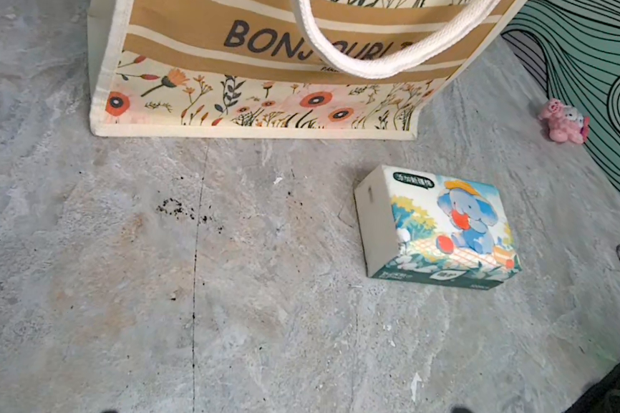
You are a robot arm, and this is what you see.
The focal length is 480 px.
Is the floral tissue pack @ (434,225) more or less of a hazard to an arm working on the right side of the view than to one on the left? more
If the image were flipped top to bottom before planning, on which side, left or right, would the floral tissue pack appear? right
